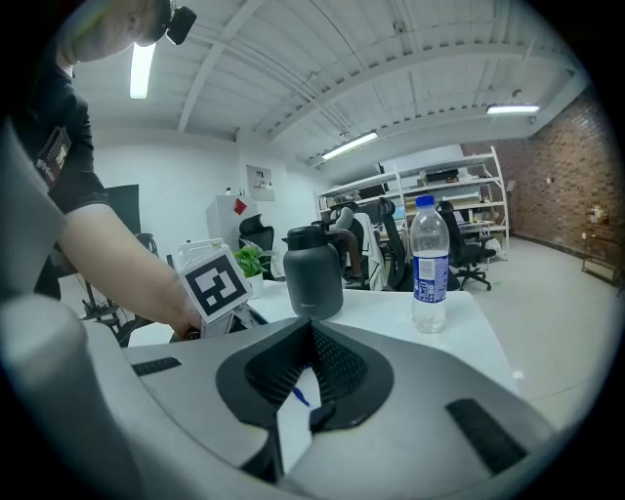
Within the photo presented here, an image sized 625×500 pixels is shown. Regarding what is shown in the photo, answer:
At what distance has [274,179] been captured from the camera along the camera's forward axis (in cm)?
253.5

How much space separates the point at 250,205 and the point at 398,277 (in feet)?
5.852

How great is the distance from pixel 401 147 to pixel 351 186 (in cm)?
152.8

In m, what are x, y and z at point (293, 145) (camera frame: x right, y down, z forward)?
(-0.394, -2.132, 2.735)

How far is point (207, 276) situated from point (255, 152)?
2.822 m

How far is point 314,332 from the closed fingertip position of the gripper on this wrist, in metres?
0.017

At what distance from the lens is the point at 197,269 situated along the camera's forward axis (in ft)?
0.450

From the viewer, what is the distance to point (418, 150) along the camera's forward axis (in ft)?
8.551

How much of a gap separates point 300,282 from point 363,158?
3.874 meters

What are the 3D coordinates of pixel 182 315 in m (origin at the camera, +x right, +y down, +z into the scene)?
(-0.160, 0.085, 0.136)

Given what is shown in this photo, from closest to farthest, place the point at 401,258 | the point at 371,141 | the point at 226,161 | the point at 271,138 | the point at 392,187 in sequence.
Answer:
the point at 401,258 < the point at 226,161 < the point at 271,138 < the point at 371,141 < the point at 392,187

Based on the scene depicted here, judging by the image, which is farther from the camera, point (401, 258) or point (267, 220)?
point (267, 220)

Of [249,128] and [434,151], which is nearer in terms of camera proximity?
[249,128]

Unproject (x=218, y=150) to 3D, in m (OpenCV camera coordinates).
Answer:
(-1.482, -1.521, 1.847)

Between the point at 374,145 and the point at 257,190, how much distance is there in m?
2.872

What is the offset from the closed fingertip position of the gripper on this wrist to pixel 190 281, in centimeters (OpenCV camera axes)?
(-12.4, -1.5, 2.4)

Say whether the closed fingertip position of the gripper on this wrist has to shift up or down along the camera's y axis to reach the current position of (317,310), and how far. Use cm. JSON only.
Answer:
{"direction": "down", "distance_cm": 8.4}

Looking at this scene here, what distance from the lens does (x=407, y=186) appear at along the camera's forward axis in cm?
265.7

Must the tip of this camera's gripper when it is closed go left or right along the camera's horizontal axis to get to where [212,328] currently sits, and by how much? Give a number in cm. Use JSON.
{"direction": "left", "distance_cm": 10.6}

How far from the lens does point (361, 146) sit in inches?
122.09

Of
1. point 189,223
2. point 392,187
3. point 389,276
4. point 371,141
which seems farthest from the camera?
point 392,187

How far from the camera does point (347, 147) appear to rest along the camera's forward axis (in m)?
2.475

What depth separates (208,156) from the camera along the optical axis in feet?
5.723

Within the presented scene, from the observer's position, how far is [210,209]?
1.589m

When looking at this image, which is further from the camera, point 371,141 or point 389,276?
point 371,141

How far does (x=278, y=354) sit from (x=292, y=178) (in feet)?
10.540

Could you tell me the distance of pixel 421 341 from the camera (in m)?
0.188
